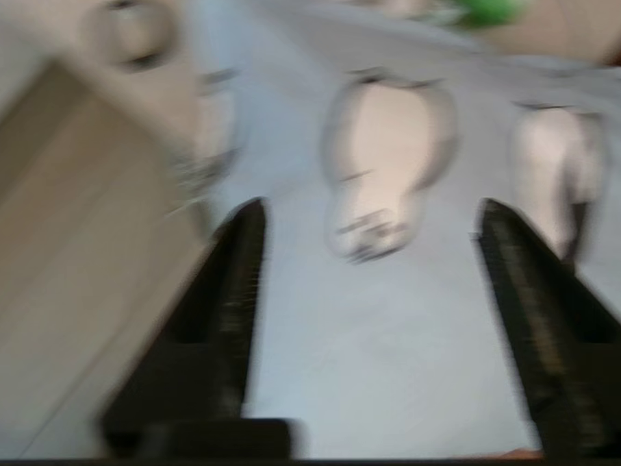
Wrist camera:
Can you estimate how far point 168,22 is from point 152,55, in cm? Just about 3.2 cm.
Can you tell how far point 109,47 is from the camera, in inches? Depth: 15.1 in.
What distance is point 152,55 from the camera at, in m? Estimated at 0.390 m.
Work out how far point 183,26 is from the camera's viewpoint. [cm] Roughly 39.0 cm from the viewpoint.
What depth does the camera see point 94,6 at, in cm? Close to 38.0 cm.
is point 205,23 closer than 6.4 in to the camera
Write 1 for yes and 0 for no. 0
